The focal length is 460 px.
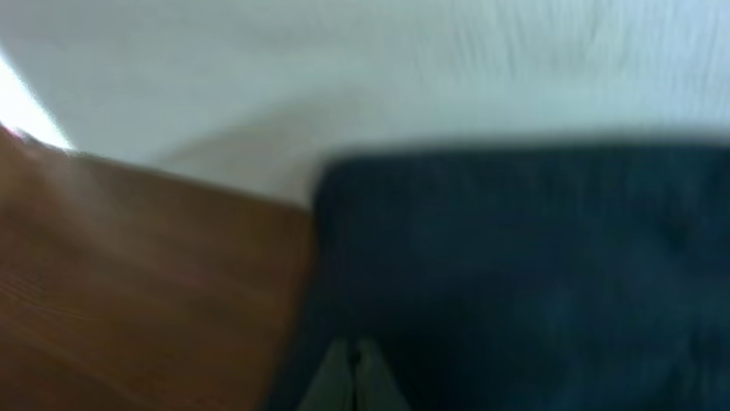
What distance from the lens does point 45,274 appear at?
1.058 feet

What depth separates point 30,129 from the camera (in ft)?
1.311

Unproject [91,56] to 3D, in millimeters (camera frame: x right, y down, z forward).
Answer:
(-181, -98, 295)

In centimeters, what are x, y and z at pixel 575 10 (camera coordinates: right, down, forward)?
(7.5, -6.9, 16.1)

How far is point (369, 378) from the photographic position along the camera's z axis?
0.242 ft

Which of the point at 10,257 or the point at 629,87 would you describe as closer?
the point at 629,87

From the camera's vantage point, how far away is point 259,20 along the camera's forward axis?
0.220 m

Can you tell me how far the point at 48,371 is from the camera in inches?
10.49

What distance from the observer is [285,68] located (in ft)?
0.772

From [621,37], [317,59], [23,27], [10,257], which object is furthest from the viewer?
[10,257]

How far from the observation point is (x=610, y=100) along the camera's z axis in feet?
0.592

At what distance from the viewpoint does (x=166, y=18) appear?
24.3 cm

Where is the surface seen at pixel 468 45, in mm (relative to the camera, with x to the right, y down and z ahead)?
(42, -66, 186)

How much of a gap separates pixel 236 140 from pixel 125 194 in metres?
0.141

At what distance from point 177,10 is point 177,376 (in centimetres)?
19.8

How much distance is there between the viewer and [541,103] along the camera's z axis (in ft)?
0.631

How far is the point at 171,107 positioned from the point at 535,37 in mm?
231

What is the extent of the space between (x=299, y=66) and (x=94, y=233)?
9.01 inches

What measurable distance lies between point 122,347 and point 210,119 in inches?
5.87

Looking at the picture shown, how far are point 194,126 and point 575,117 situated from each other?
0.769ft

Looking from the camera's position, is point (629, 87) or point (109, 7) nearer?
point (629, 87)

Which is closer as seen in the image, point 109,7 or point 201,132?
point 109,7

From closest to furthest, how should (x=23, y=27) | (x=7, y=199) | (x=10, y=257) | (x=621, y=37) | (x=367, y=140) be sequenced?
(x=621, y=37) → (x=367, y=140) → (x=23, y=27) → (x=10, y=257) → (x=7, y=199)
